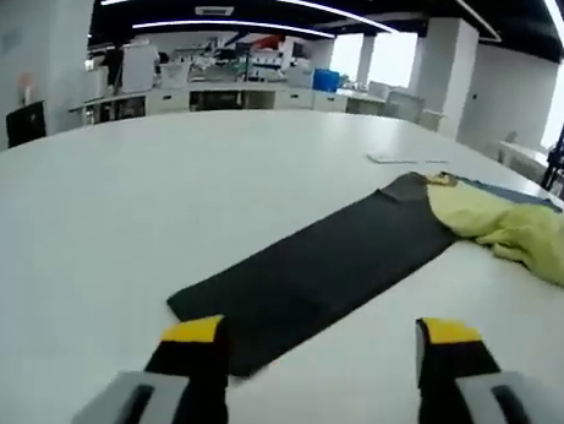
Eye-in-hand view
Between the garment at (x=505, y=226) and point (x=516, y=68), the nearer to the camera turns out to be the garment at (x=505, y=226).
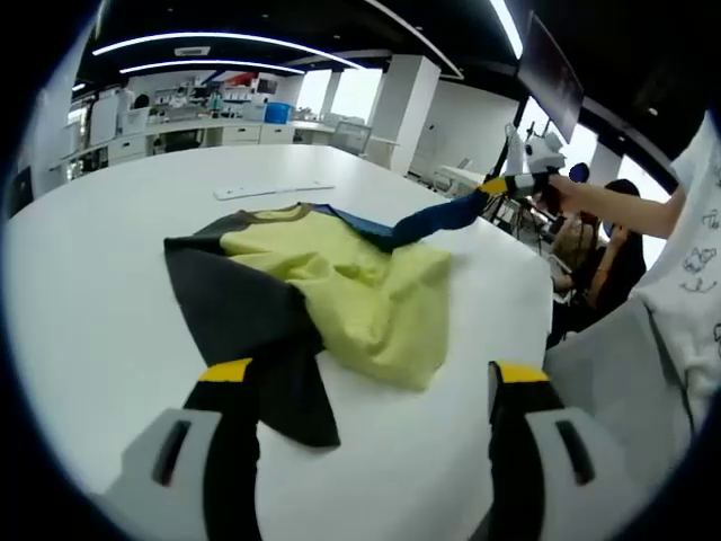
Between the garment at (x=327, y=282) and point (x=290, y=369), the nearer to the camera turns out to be point (x=290, y=369).
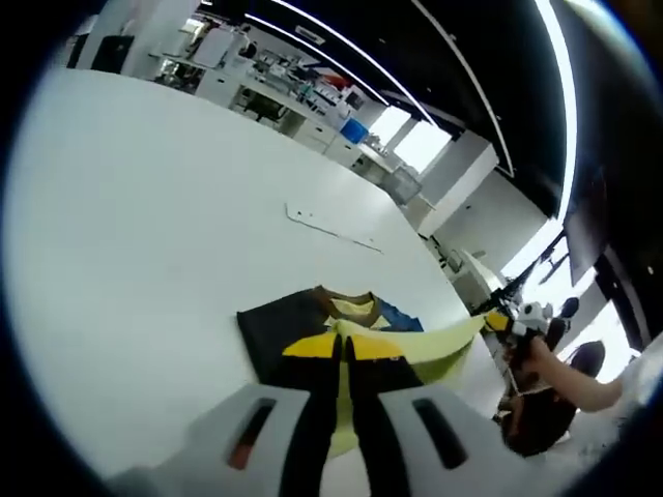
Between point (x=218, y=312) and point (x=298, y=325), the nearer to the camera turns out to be point (x=218, y=312).
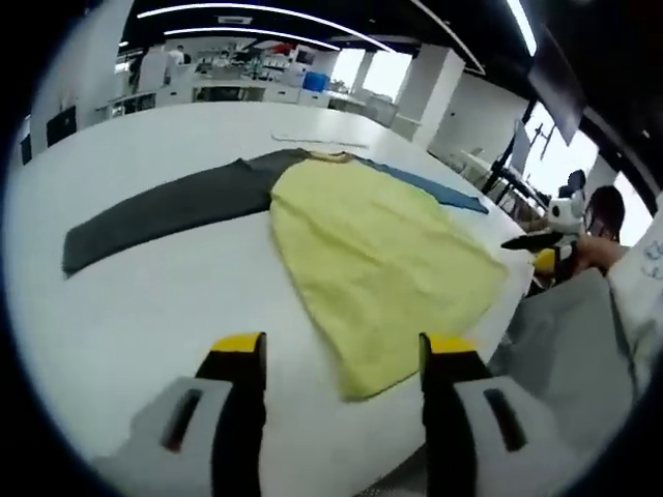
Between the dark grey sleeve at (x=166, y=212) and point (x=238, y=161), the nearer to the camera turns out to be the dark grey sleeve at (x=166, y=212).
